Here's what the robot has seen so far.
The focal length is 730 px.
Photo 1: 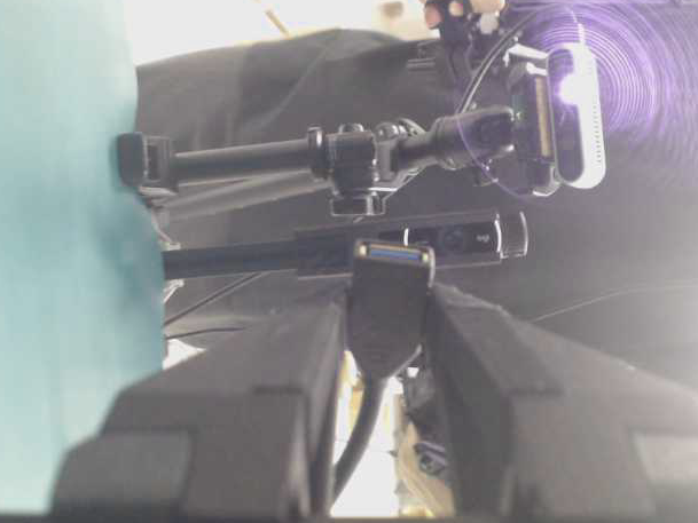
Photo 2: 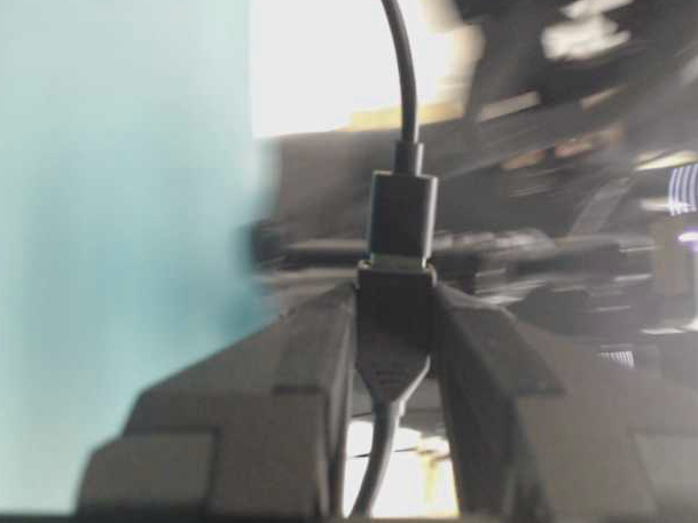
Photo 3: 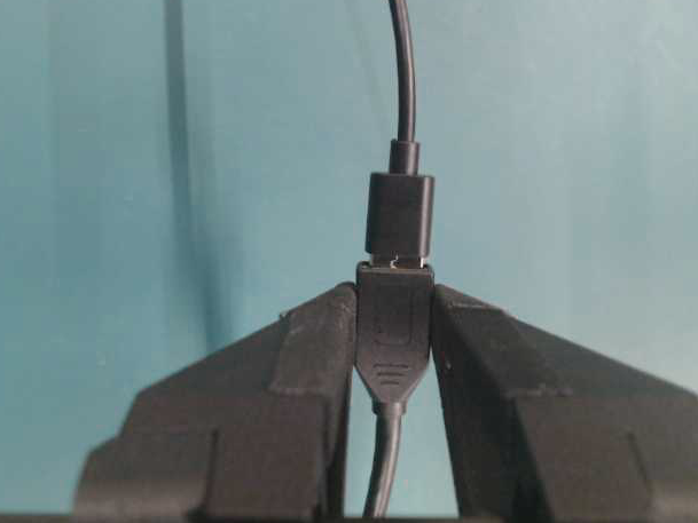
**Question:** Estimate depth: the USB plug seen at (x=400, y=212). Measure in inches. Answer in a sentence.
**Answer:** The distance between the lens and the USB plug seen at (x=400, y=212) is 6.2 inches.

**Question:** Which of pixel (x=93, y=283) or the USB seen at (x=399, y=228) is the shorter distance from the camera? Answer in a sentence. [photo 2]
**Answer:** When pixel (x=93, y=283) and the USB seen at (x=399, y=228) are compared by distance to the camera, the closer is the USB seen at (x=399, y=228).

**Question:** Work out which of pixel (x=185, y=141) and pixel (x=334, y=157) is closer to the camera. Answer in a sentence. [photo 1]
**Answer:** Looking at pixel (x=185, y=141) and pixel (x=334, y=157), what sits nearer the lens is pixel (x=334, y=157).

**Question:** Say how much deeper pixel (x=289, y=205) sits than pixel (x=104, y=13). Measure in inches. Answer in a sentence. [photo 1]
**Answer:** The range offset of pixel (x=289, y=205) beyond pixel (x=104, y=13) is 14.8 inches.

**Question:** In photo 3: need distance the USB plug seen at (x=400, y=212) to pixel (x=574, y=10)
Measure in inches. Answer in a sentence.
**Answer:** The Euclidean distance from the USB plug seen at (x=400, y=212) to pixel (x=574, y=10) measures 4.4 inches.

